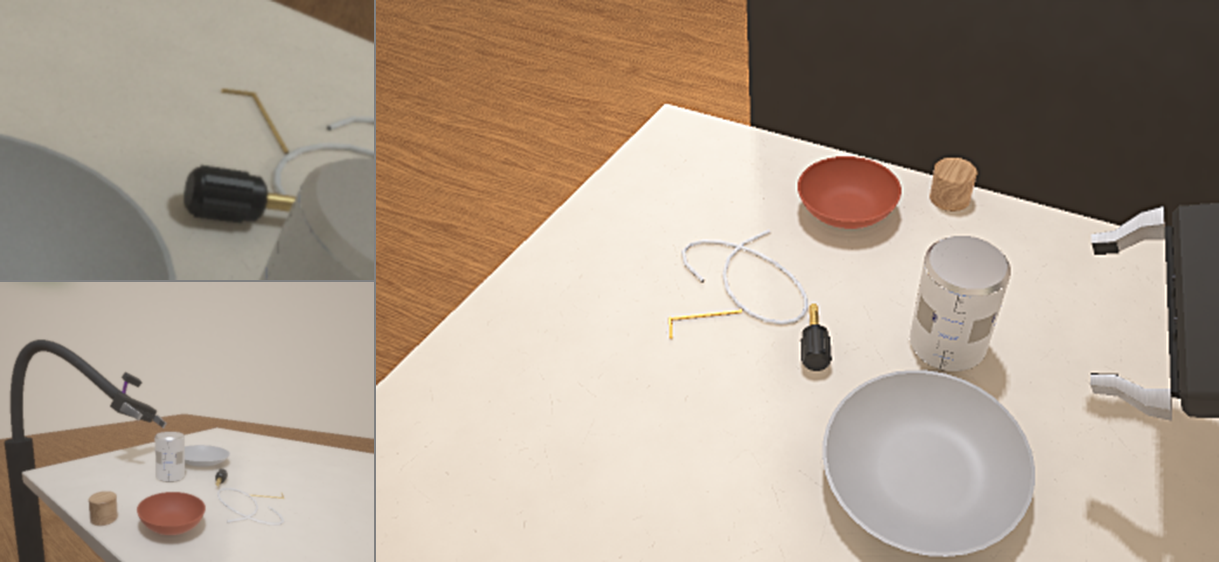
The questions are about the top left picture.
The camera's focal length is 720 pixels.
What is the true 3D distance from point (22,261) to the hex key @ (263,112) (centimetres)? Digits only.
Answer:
22.7
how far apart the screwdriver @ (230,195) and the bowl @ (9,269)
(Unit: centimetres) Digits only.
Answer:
11.6
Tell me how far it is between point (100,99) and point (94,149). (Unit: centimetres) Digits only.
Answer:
5.6
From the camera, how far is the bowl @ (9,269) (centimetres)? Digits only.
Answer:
31.6
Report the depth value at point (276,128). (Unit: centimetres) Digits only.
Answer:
48.9
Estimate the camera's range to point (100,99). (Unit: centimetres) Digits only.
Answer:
45.9
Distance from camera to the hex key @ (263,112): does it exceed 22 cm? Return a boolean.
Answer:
True
